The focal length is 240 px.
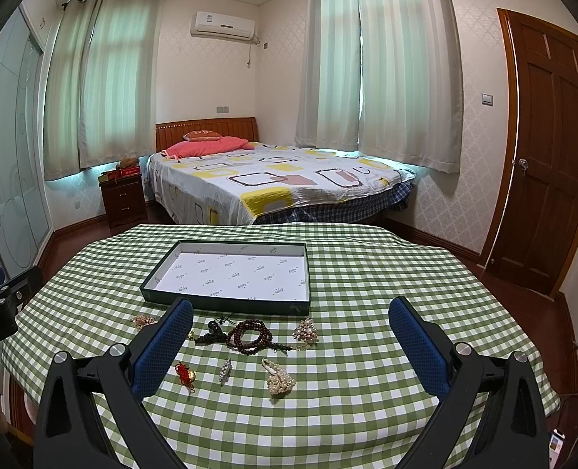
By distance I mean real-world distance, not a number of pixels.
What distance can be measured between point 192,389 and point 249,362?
0.316ft

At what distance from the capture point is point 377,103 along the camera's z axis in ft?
5.248

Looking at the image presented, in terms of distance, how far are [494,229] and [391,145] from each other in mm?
1033

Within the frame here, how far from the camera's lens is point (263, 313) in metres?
0.402

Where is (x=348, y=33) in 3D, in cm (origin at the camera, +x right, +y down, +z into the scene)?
(52.8, -180.3, 150.4)

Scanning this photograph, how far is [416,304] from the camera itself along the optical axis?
0.414 m

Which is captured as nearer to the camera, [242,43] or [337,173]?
[337,173]

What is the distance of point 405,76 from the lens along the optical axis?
4.305ft

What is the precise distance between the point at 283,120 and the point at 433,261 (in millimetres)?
2533

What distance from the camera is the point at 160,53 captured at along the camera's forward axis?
181.0 cm

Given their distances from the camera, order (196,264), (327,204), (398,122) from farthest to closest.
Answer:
(398,122), (327,204), (196,264)

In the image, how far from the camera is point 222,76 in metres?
2.456

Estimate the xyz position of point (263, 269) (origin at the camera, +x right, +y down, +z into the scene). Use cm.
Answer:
(-5.8, 7.9, 52.6)

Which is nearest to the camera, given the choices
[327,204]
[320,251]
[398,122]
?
[320,251]

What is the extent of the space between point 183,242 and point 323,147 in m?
1.878

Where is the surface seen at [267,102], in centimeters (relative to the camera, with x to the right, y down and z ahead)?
(-27.8, -170.1, 270.3)

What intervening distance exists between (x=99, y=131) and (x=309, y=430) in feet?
9.104

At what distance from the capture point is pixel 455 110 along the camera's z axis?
3.841 feet

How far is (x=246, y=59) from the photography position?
253.6cm

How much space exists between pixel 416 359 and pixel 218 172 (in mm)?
1279

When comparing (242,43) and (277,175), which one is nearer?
(277,175)

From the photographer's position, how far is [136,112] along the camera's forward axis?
1891mm

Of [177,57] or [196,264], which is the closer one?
[196,264]
